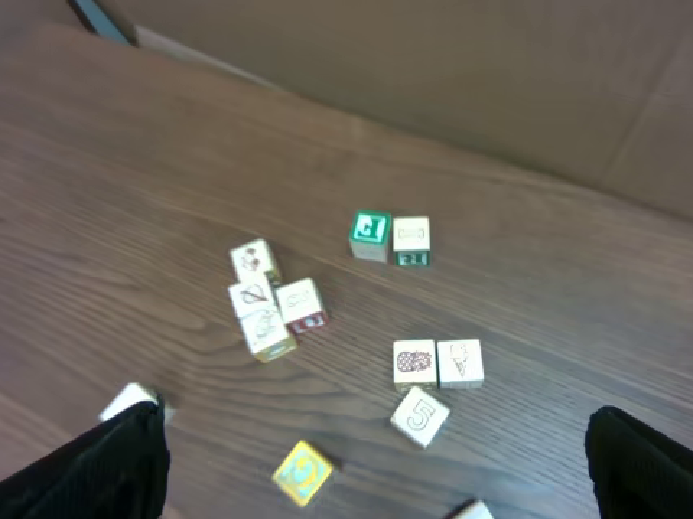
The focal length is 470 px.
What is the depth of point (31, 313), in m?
0.41
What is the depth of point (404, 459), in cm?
33.2
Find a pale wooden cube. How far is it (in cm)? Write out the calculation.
Pixel: (419, 415)
Edges: (400, 403), (438, 429)
Span in the image = √((438 − 400)² + (429 − 403)²) = 46 px
Physical span ≈ 3.0 cm
Distance = focal length × physical span ÷ span in the image = 470 × 3.0 ÷ 46 = 30.7 cm
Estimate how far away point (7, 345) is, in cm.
39.9
